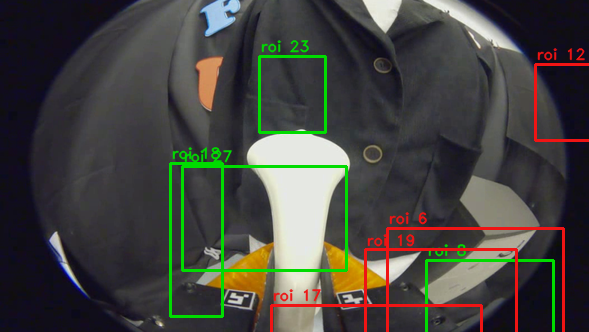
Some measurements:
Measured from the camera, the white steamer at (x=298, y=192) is 12.2cm away.
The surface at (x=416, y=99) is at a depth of 15.1cm.
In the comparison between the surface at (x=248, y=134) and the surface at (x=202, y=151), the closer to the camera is the surface at (x=248, y=134).
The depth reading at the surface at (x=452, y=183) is 18.1cm.
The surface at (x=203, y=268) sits 96.7cm from the camera.
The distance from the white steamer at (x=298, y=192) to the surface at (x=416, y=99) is 17.0cm.
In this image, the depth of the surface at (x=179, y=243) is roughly 86.7cm.
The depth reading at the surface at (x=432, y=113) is 15.0cm.
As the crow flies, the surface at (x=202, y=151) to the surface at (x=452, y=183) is 84.1cm.
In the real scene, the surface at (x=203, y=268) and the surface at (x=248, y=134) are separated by 130.7cm, point to point.
